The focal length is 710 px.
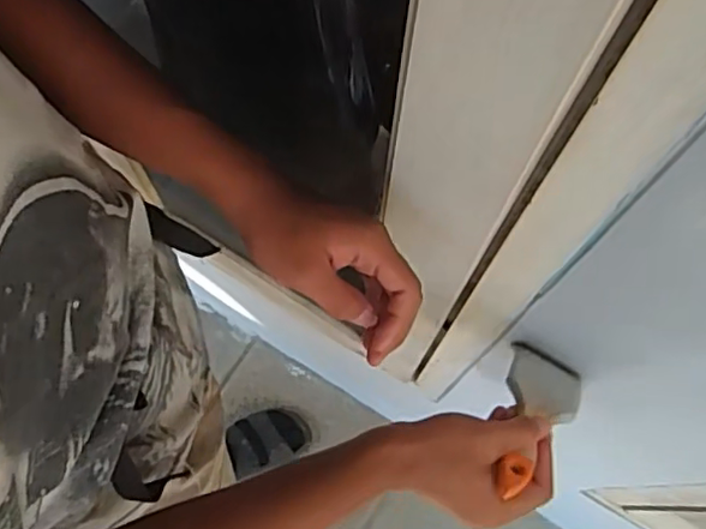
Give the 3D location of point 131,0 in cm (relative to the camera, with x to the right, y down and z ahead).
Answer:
(-21.5, -25.6, 68.6)

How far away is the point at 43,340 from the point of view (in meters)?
0.33

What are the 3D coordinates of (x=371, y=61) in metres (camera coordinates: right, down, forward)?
(0.010, -0.111, 0.388)

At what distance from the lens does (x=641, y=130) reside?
12.38 inches

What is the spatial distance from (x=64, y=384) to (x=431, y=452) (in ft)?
0.86

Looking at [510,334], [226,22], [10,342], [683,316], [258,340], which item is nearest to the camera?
[10,342]

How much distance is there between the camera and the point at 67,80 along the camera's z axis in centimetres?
43.0

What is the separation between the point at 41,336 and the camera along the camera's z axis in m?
0.33

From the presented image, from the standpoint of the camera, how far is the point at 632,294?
0.46 m

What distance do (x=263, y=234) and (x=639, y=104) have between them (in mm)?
234

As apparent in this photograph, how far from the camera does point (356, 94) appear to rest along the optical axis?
1.386ft

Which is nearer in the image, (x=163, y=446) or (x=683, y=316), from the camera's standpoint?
(x=683, y=316)

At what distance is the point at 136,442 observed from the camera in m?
0.51

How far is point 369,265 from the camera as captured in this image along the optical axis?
44.7 cm

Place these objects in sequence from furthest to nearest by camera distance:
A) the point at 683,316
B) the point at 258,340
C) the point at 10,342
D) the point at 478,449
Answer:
the point at 258,340 → the point at 478,449 → the point at 683,316 → the point at 10,342

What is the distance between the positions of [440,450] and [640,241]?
0.21m

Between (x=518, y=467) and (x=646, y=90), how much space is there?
31.1cm

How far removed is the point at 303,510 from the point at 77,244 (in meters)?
0.25

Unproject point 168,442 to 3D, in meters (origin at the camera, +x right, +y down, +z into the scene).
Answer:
(-0.141, 0.136, 0.539)

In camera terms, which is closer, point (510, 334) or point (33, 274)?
point (33, 274)

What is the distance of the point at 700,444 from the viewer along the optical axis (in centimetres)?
62.2

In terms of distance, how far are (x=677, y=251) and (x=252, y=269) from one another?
73.4 cm

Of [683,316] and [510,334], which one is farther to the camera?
[510,334]
